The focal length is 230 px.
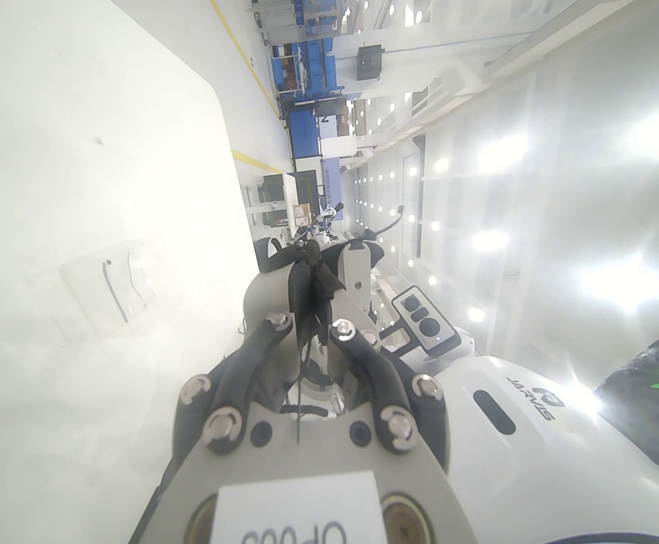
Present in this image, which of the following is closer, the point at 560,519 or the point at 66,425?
the point at 66,425

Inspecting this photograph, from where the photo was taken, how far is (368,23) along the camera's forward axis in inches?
172.21

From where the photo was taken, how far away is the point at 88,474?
221mm

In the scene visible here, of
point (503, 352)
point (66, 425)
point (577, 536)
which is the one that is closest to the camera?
point (66, 425)

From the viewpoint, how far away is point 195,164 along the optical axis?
498 millimetres

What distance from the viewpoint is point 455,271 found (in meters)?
4.76

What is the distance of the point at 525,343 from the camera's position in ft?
11.51

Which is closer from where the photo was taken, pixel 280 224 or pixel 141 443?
pixel 141 443

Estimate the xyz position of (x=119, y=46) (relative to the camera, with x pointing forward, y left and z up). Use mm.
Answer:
(324, 279, 316)

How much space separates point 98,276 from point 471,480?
0.52 metres

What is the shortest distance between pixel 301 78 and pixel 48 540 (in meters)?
6.50

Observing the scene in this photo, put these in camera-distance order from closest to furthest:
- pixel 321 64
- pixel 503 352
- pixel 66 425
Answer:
1. pixel 66 425
2. pixel 503 352
3. pixel 321 64

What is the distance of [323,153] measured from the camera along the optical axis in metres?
6.05

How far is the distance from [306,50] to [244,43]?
1933 millimetres

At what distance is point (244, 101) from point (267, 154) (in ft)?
3.47

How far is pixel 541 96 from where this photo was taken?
2946 mm

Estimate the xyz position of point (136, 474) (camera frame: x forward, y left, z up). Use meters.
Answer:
(0.272, 0.213, -0.242)

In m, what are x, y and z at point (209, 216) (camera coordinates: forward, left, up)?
(0.528, 0.248, 0.125)

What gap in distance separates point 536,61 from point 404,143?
3.27m

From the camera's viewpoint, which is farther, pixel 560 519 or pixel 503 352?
pixel 503 352

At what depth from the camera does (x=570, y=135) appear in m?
2.70

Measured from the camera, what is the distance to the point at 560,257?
2940 mm

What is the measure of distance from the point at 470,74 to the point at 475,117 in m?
0.63
